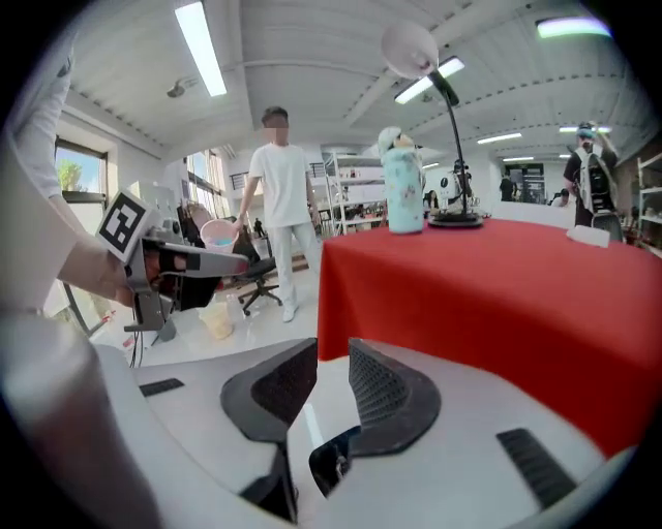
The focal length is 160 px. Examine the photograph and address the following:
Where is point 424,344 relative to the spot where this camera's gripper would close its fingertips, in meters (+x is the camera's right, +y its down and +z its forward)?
(0.106, 0.037, 0.040)

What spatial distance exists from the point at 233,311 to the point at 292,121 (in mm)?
3548

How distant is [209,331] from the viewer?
1.248 metres

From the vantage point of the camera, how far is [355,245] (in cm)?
26.7

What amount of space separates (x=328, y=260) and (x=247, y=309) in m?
1.665

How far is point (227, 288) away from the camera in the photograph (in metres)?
2.250

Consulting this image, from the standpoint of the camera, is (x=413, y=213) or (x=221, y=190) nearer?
(x=413, y=213)

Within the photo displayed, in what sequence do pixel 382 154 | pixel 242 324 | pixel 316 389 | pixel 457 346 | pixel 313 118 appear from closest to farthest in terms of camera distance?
pixel 457 346 → pixel 382 154 → pixel 316 389 → pixel 242 324 → pixel 313 118

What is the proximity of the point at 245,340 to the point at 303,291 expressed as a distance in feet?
2.880

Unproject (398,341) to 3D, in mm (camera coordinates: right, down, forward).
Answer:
(87, 106, 189)

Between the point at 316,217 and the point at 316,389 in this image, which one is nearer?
the point at 316,389

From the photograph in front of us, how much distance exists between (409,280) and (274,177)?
1284 millimetres

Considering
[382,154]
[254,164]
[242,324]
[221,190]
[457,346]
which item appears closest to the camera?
[457,346]

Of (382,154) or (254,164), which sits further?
(254,164)

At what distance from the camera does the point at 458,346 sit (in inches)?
4.22

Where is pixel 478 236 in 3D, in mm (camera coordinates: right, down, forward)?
(256, -48, 217)

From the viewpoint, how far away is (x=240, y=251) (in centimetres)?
174.1

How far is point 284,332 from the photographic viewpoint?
3.946ft

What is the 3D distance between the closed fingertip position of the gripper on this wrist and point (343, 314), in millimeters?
282

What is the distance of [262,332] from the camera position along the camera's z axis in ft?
4.020

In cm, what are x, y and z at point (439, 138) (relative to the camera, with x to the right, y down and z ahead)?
(303.4, -362.0, 329.8)

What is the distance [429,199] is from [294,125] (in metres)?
3.670

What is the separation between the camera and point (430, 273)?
0.133 meters

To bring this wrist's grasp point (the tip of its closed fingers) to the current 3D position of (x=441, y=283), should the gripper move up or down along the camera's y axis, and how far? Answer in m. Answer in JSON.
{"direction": "up", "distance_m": 0.035}

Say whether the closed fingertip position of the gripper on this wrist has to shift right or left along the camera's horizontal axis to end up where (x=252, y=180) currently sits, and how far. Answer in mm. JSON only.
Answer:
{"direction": "left", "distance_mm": 645}

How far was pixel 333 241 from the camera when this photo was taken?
348 millimetres

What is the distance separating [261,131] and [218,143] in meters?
0.843
